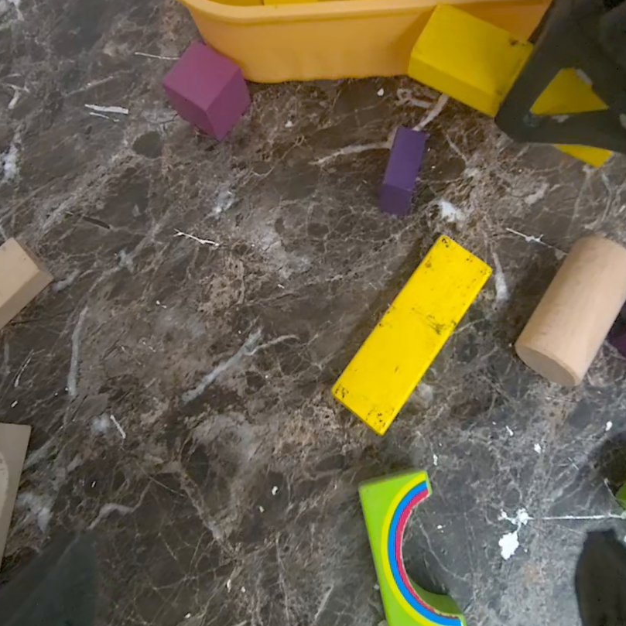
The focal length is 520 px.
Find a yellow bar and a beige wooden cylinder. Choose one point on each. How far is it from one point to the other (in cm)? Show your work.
Yellow bar: at (381, 375), depth ≈ 23.5 cm
Beige wooden cylinder: at (562, 336), depth ≈ 22.2 cm
Gap in the image plane ≈ 7.8 cm
Depth gap = 23.5 - 22.2 = 1.3 cm
Straight-line distance = √(gap in the image plane² + depth gap²) = √(7.8² + 1.3²) = 7.9 cm
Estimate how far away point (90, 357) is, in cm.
25.8
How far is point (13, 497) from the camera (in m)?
0.236
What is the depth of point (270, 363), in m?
0.254
